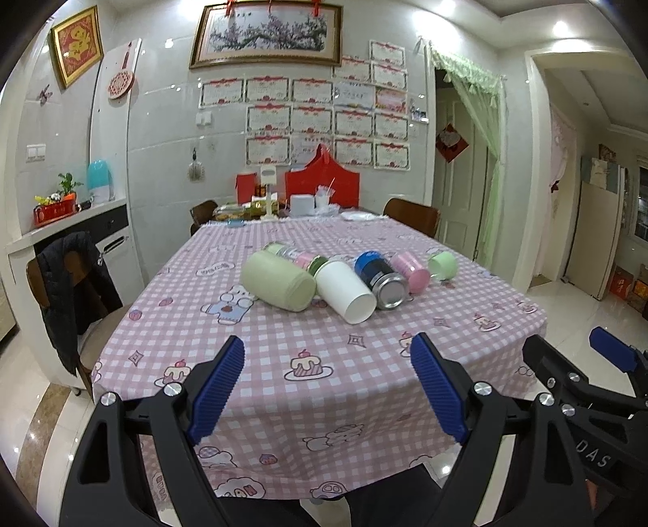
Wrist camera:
I need to know: is pixel [265, 222] over 50 centimeters from the camera? Answer: Yes.
Estimate the distance from the camera to pixel [227, 187]. Roughly is fine. Answer: About 138 centimeters.
Who is nearer to the camera, the checked tablecloth at [324, 337] or pixel [154, 301]? Answer: The checked tablecloth at [324, 337].
Distance, the checked tablecloth at [324, 337] to pixel [227, 187]? Roughly is fine. Answer: About 134 centimeters.
Find the distance between pixel [453, 432] and the camera. Roughly is fine. Answer: About 7 centimeters.
From the camera's viewpoint, is pixel [508, 291] closer in than pixel [285, 183]? Answer: Yes.
Give an estimate of the distance between pixel [453, 432] and pixel [265, 222]. Roughly is fine. Answer: About 99 centimeters.
Estimate the distance that separates pixel [285, 183] and pixel [257, 129]. Roughly is fine. Answer: About 40 centimeters.
